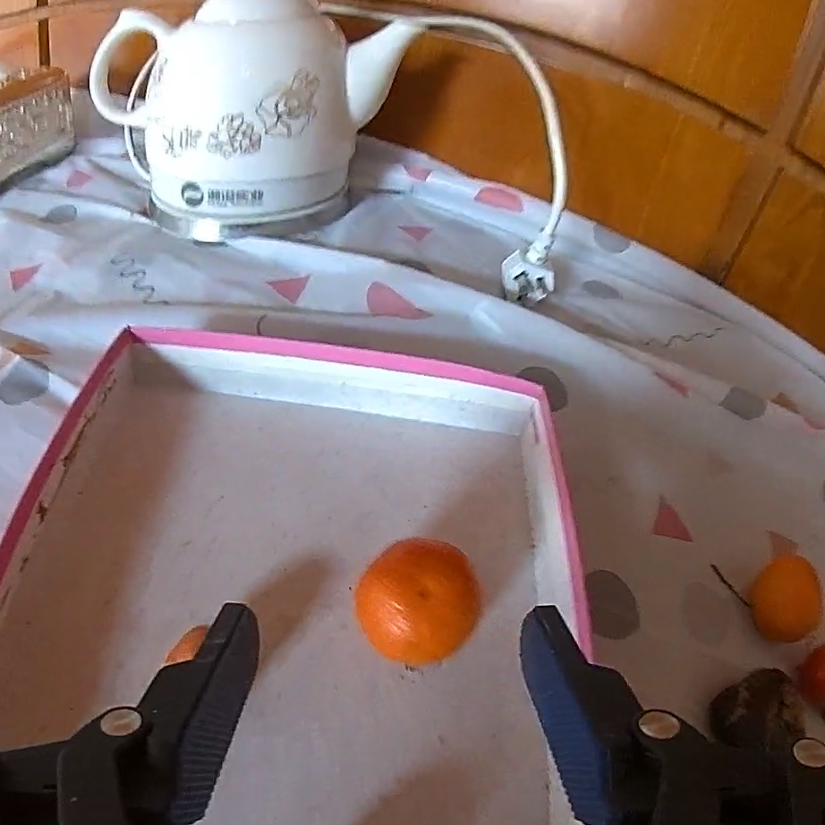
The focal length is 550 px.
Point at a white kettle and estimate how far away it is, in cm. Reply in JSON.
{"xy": [255, 110], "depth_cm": 26.6}
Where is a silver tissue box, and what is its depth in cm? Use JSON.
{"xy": [6, 126], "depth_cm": 32.4}
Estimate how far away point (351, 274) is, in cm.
29.1
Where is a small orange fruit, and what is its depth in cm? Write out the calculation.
Pixel: (419, 599)
Endpoints: (368, 641), (468, 561)
Span in pixels = √((468 − 368)² + (641 − 561)²) = 128 px
Actual span ≈ 3.8 cm
Distance = focal length × actual span ÷ span in pixels = 550 × 3.8 ÷ 128 = 16.3 cm
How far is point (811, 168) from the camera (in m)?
0.27
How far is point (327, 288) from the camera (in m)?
0.29
